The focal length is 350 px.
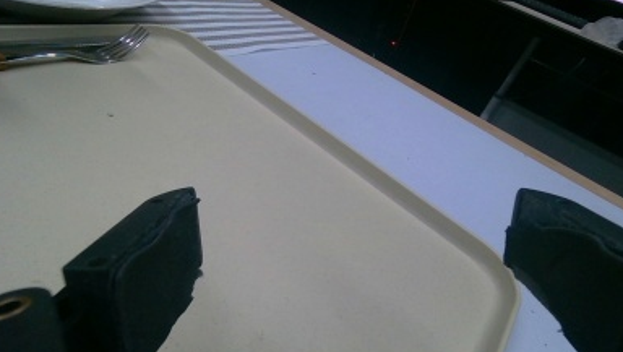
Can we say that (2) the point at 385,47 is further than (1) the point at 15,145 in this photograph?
Yes

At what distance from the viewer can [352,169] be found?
10.49 inches

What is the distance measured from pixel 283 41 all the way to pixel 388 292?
363mm

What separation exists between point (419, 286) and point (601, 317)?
0.141 m

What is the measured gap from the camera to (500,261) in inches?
8.45

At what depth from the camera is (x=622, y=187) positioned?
4.551ft

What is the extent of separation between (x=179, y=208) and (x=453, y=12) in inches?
70.82

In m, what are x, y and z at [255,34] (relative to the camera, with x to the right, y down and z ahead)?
(-0.069, -0.176, 0.442)

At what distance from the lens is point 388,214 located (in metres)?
0.239

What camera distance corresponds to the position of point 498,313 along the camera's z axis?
0.192m

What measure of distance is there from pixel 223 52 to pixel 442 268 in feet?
0.988

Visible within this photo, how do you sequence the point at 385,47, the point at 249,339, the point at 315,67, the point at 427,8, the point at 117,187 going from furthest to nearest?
the point at 385,47, the point at 427,8, the point at 315,67, the point at 117,187, the point at 249,339

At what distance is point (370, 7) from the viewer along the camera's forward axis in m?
1.676

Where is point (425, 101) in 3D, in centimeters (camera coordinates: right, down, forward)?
(14.1, -9.2, 43.0)

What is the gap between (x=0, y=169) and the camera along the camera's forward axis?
181mm

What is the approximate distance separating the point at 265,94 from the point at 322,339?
0.210 metres

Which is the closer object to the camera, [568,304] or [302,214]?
[568,304]

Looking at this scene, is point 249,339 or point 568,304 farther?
point 249,339

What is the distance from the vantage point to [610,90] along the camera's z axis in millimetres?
1332

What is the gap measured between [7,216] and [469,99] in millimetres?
1746

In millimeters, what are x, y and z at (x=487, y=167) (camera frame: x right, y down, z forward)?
(172, -8, 339)

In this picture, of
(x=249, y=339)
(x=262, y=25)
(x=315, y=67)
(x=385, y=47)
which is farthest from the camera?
(x=385, y=47)

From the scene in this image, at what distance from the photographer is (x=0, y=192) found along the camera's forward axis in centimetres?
17.1
